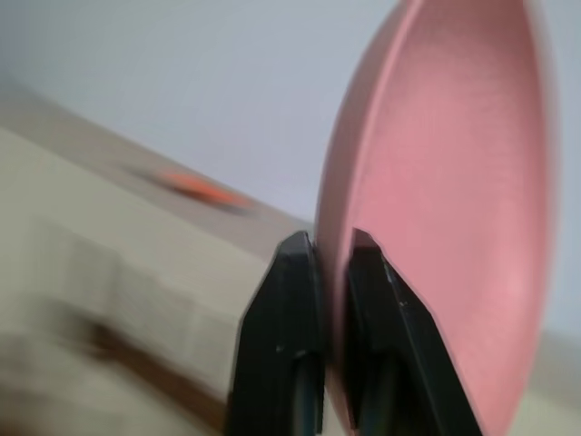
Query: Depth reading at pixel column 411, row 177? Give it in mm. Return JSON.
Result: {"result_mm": 140}
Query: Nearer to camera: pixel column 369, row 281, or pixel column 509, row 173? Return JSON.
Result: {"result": "pixel column 369, row 281"}
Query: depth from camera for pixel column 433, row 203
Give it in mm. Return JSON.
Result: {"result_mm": 154}
